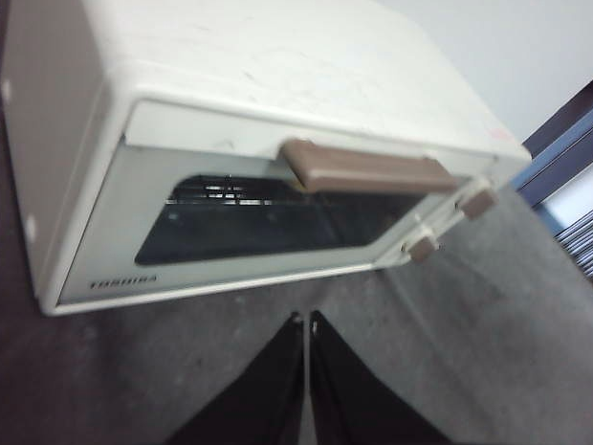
Locate an oven and estimate the distance from the camera (inches). Return JSON.
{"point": [281, 173], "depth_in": 9.2}

